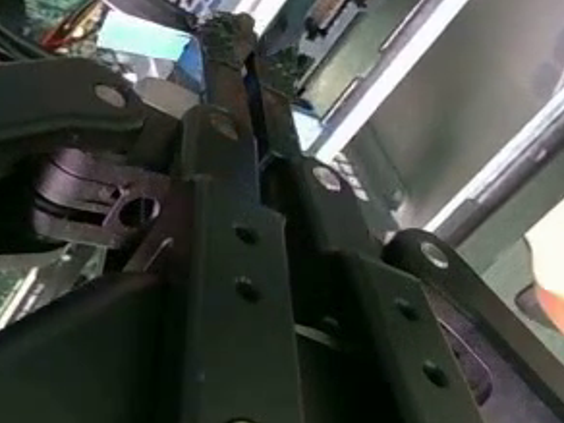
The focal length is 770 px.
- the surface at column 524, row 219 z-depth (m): 0.23
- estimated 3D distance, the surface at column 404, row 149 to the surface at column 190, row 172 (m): 0.18
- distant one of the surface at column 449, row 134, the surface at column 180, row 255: surface at column 449, row 134
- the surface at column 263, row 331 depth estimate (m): 0.08
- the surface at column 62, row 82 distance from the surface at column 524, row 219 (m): 0.16
